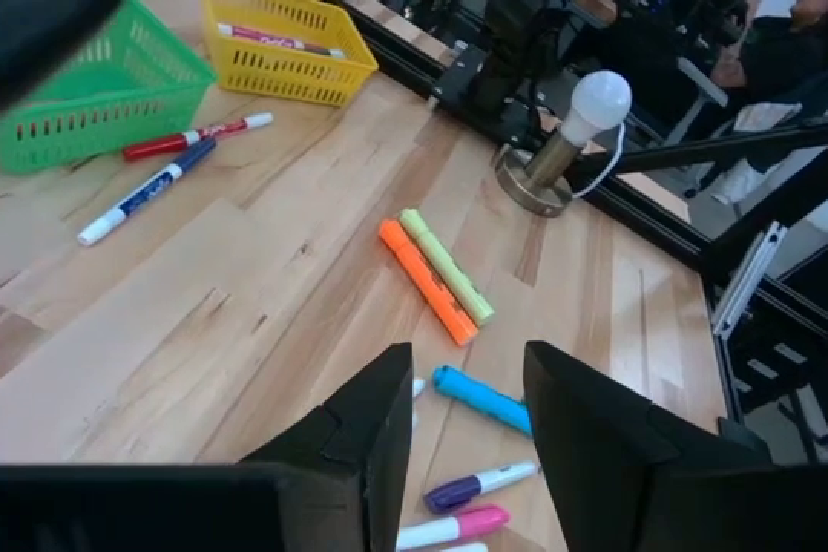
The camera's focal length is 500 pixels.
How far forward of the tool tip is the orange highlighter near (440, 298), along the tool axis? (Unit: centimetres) 26.4 centimetres.
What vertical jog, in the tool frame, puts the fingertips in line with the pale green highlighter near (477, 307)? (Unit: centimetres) 10.0 centimetres down.
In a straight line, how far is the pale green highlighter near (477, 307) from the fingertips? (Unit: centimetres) 28.7 centimetres.
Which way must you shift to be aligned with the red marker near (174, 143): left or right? Left.
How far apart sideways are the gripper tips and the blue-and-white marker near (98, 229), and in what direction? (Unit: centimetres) 21.2 centimetres left.
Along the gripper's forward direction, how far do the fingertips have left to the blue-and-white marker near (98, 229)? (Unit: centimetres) 19.6 centimetres.
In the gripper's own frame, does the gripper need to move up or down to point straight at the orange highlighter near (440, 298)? Down.
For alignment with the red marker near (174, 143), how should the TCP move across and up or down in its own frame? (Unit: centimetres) 20.2 centimetres left, 2.6 centimetres up.
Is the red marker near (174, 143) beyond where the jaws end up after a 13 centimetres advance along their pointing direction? Yes.
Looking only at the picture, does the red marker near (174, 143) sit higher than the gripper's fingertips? Yes.
